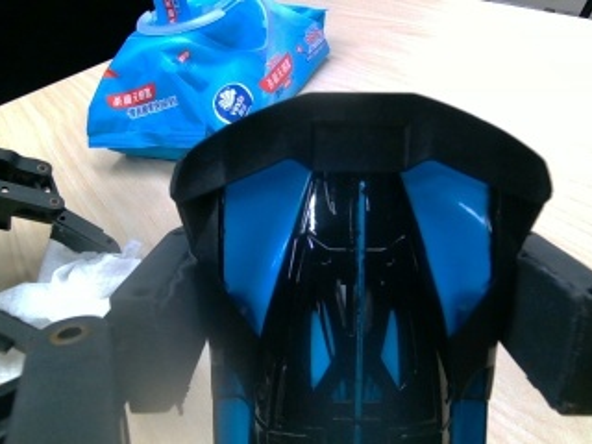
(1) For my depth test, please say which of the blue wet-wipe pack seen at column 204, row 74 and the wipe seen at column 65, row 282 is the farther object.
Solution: The blue wet-wipe pack.
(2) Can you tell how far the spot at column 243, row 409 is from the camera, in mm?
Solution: 78 mm.
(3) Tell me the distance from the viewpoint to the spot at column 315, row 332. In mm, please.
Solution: 77 mm.
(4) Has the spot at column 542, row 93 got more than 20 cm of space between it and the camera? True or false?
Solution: True.
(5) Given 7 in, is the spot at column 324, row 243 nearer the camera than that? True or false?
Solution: True.
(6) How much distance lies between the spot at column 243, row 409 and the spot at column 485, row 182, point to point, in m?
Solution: 0.062 m.
